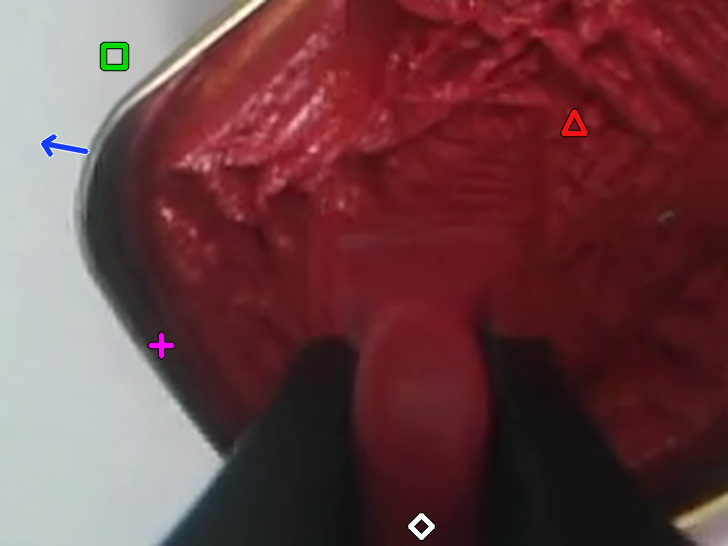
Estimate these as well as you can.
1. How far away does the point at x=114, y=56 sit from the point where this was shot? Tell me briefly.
About 7.7 inches from the camera.
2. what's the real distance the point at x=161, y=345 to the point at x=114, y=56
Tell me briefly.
roughly 1.8 inches
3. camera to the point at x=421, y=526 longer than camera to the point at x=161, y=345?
no
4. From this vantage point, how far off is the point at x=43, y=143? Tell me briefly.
About 8.2 inches from the camera.
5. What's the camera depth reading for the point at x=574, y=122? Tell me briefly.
Roughly 6.3 inches.
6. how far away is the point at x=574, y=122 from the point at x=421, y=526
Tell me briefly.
roughly 2.8 inches
